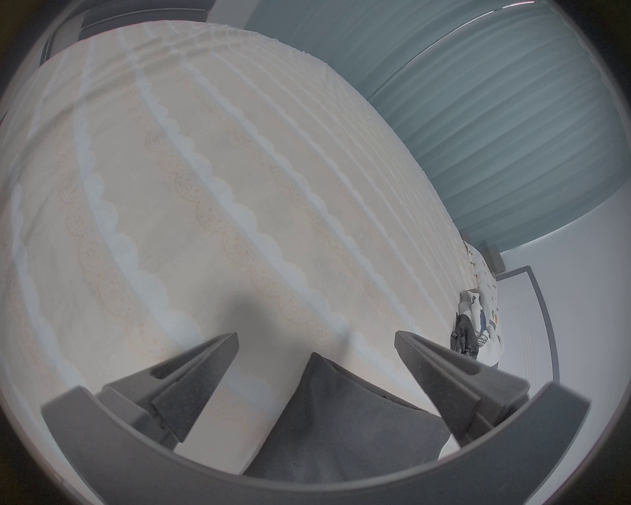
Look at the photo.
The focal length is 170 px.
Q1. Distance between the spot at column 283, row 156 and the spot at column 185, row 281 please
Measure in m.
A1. 0.150 meters

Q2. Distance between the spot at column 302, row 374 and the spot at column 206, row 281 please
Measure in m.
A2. 0.089 meters

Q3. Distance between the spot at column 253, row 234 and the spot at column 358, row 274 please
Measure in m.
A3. 0.110 meters

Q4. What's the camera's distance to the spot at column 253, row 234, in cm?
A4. 11.9 centimeters

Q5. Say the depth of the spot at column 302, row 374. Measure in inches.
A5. 4.1 inches

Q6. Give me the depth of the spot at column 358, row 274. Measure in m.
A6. 0.172 meters

